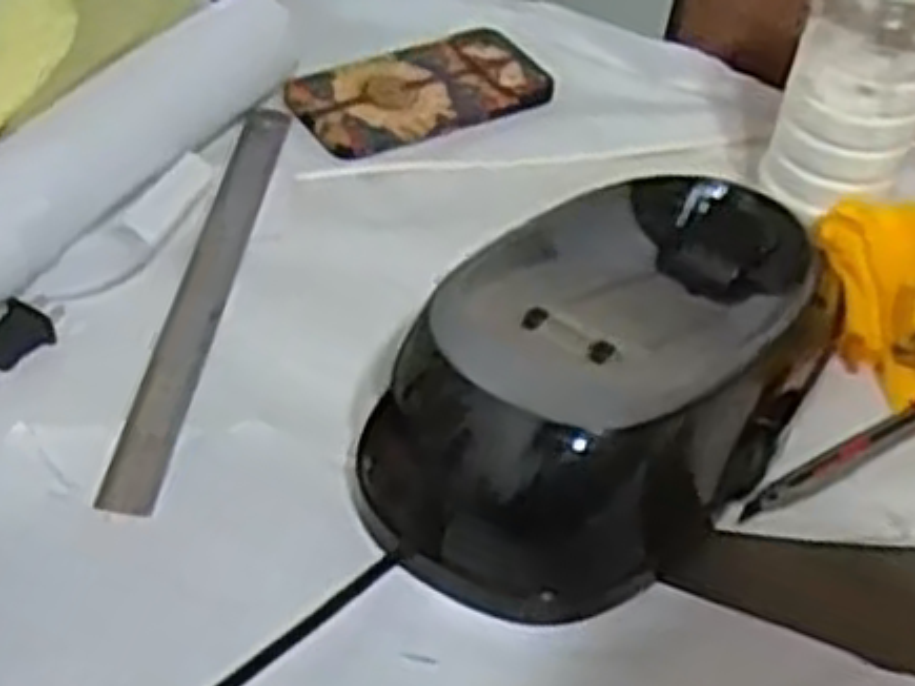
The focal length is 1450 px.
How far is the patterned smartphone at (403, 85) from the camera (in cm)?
90.8
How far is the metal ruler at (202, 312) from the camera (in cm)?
77.1
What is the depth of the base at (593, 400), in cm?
68.8
